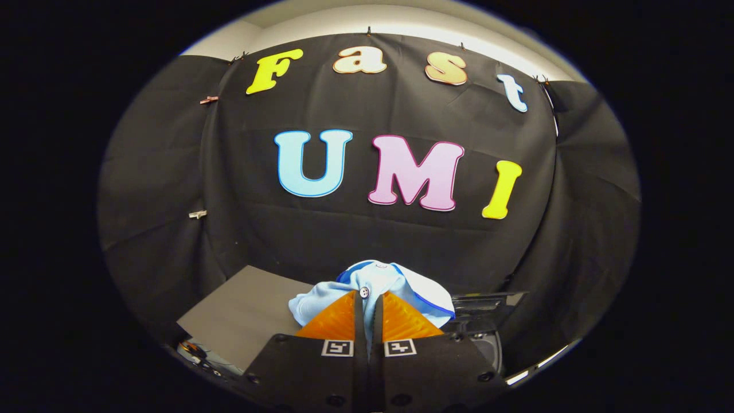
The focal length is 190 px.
- Work out which of the point at 511,127 and the grey tabletop located at 241,312 is closer to the camera.
- The grey tabletop located at 241,312.
- Length of the straight line joining the grey tabletop located at 241,312 and the point at 295,217, in cm?
- 58.1 cm.
- What distance is the point at 295,217 from the camera at, in cm?
- 79.7 cm.
- Given the point at 366,92 and the point at 387,256, return the one closer to the camera.
- The point at 366,92.
